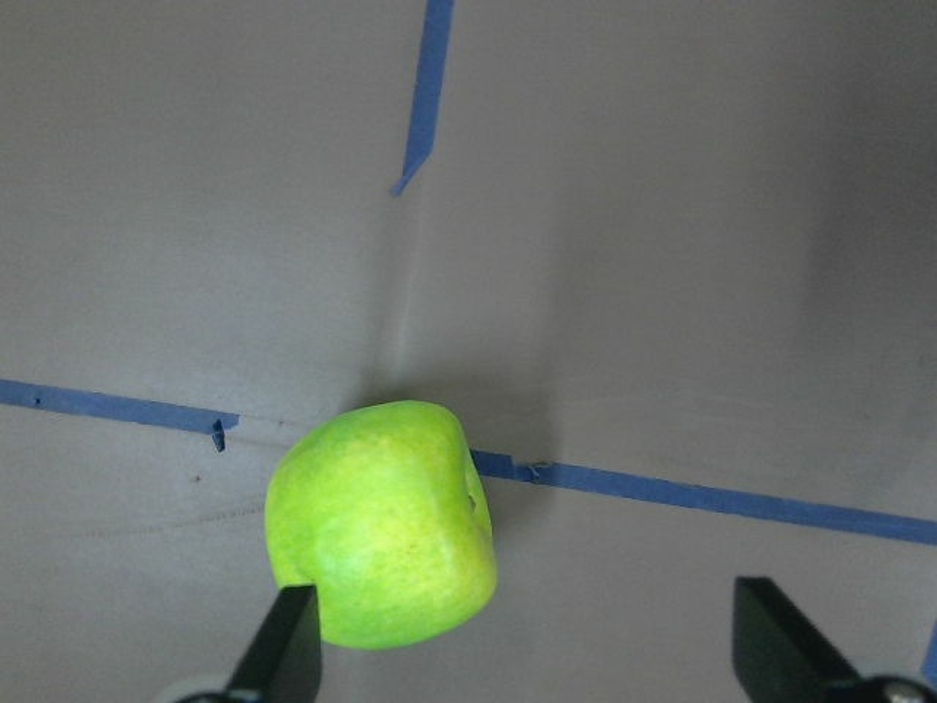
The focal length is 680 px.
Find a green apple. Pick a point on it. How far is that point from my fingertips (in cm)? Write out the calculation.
Where the fingertips would meet: pixel (521, 596), depth ≈ 16.0 cm
Green apple: pixel (378, 519), depth ≈ 21.1 cm
Forward = object depth - fingertip depth = 21.1 - 16.0 = 5.1 cm
Right of the fingertips ≈ -4.1 cm
Down from the fingertips ≈ -0.6 cm
Distance = √(forward² + right² + down²) = √(5.1² + (-4.1)² + (-0.6)²) = 6.6 cm
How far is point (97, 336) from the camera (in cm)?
26.8
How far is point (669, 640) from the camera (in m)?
0.281
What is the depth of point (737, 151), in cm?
25.6
